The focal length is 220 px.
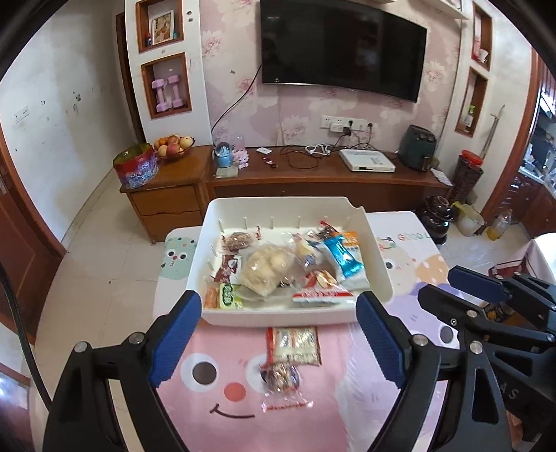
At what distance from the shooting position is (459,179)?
126.4cm

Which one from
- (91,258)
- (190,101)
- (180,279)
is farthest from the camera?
(91,258)

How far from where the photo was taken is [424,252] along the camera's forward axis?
0.448 metres

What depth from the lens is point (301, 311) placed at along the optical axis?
0.908 ft

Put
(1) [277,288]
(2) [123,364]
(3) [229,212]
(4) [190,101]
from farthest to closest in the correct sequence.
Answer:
(4) [190,101]
(3) [229,212]
(1) [277,288]
(2) [123,364]

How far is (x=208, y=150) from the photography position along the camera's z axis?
1.211 metres

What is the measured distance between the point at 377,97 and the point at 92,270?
2330 mm

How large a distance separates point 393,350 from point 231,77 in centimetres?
143.2

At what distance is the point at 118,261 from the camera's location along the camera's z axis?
120.5 centimetres

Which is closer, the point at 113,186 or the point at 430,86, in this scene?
the point at 430,86

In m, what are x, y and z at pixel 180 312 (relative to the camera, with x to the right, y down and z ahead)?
(-0.045, 0.039, 0.088)

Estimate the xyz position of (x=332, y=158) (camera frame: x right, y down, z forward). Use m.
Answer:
(0.357, -0.438, 1.357)

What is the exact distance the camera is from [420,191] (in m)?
1.294

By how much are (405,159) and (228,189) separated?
1254mm

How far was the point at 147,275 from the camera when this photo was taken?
1.143m

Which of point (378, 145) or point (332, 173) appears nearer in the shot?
point (332, 173)

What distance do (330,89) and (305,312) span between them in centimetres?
137.0

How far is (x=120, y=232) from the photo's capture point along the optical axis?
4.593 feet

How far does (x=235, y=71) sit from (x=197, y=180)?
28.47 inches

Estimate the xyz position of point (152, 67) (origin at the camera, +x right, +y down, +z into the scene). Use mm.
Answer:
(-762, -989, 923)

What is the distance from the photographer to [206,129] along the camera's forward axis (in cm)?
122.6

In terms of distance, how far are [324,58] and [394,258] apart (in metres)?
1.178

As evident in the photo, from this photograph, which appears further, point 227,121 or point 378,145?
point 378,145
